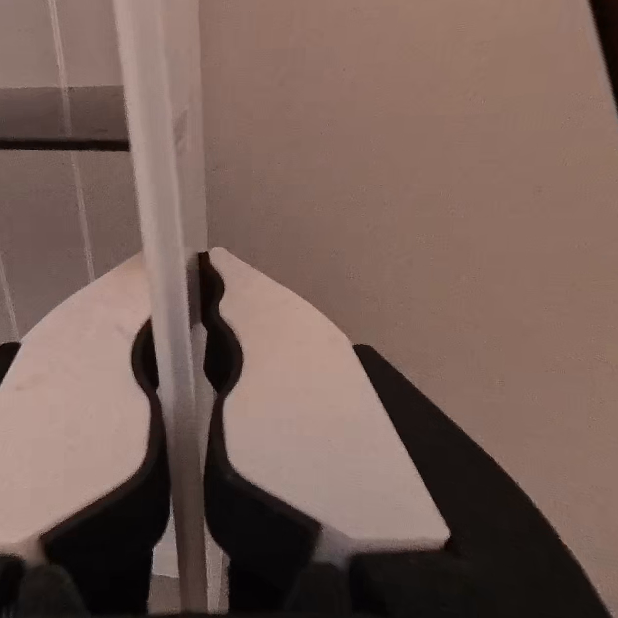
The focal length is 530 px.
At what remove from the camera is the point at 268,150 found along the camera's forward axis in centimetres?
21.9

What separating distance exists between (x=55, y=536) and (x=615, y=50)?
0.248 metres

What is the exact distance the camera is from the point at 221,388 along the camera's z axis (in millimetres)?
99

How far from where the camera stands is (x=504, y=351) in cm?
24.1

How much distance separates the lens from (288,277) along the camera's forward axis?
0.777 ft

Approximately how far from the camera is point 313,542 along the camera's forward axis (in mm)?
68

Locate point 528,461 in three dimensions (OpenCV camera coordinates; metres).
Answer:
(0.087, 0.065, 0.258)

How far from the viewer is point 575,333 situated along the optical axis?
23.6cm

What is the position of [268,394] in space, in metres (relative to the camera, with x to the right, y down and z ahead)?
(-0.008, 0.014, 0.086)

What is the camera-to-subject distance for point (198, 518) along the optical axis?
0.112m

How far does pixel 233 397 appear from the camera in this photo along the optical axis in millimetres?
85

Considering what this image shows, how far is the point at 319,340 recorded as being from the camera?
0.100 meters

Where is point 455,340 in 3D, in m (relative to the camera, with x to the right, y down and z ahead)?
(0.056, 0.013, 0.241)
